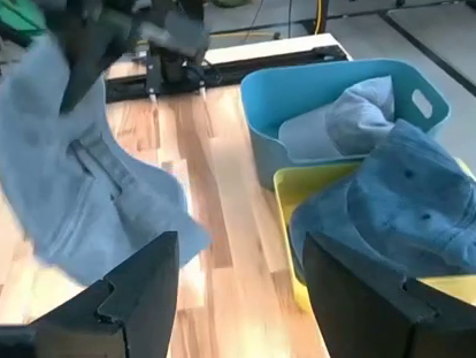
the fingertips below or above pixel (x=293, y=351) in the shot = above
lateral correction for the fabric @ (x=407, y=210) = right
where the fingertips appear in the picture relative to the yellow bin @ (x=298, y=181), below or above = below
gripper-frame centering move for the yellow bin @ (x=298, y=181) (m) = right: 0.112 / down: 0.130
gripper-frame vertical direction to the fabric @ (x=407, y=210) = down
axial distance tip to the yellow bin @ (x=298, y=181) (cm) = 39.7
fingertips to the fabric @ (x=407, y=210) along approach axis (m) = 0.279
